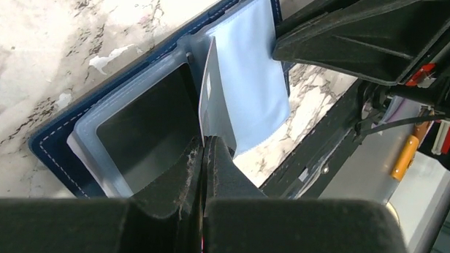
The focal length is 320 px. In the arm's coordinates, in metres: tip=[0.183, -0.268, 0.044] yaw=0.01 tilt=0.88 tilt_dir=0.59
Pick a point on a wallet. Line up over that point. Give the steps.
Wallet: pixel (189, 99)
Going straight down, the gripper lands at: (173, 124)
Gap right in the image ≈ 0.012 m
Gap up in the image ≈ 0.011 m
Image right, in the arm's axes = (cos(yaw), sin(yaw)) = (cos(0.01), sin(0.01)) = (1.000, 0.010)
Image up, in the arm's axes = (-sin(yaw), cos(yaw)) = (-0.010, 1.000)
Move = gap right × image right + gap up × image up = 0.012 × (1.000, 0.010) + 0.011 × (-0.010, 1.000) = (0.012, 0.011) m
New position = tip + move = (0.183, -0.268) + (0.012, 0.011) = (0.195, -0.257) m
Distance to move = √(0.012² + 0.011²) = 0.016 m
Lined up before moving (within 0.02 m)? 0.016 < 0.02, so yes
